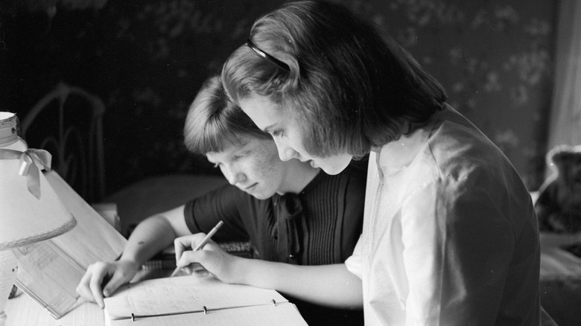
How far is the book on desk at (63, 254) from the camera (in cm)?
129.3
